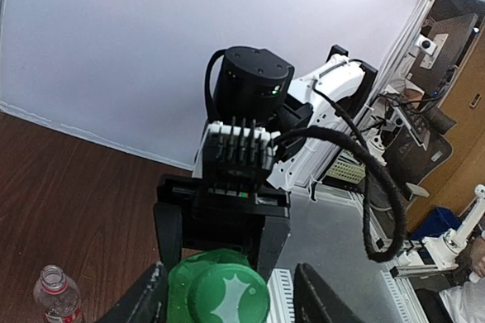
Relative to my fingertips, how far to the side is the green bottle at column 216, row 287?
0.5 cm left.
